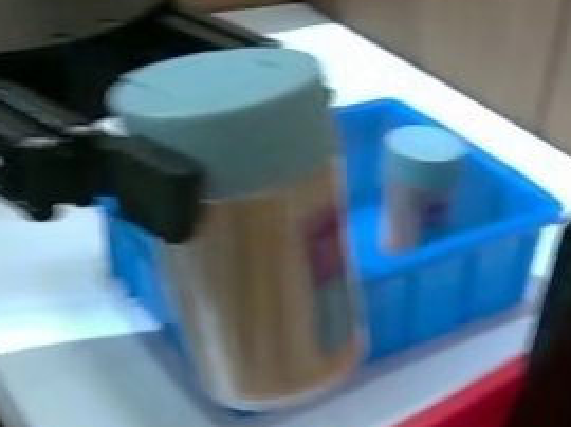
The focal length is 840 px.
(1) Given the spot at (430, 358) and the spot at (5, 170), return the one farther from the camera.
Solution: the spot at (430, 358)
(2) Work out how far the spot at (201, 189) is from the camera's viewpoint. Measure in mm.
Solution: 182 millimetres
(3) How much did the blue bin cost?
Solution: Can't tell from the photo.
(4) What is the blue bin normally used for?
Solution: It is normally used for holding and organising small items.
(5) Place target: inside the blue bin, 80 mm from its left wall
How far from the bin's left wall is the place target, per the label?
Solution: 80 mm
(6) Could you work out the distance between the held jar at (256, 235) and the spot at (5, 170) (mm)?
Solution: 54 millimetres
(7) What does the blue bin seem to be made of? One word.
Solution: Plastic
